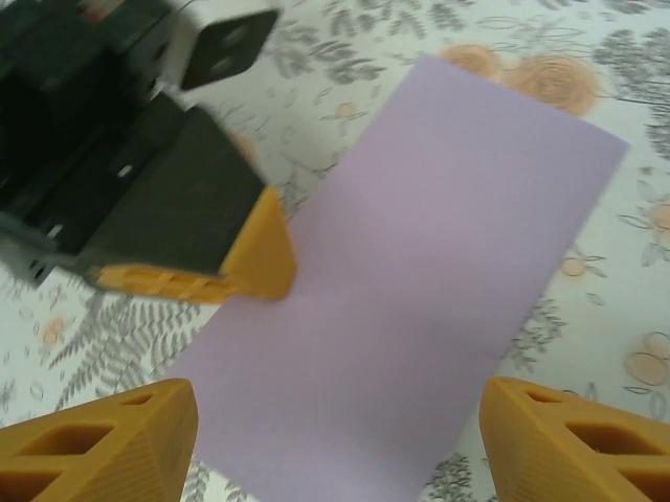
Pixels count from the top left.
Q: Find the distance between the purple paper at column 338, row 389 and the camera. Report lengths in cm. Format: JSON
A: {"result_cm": 17}
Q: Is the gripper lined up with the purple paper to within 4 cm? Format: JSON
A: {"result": false}
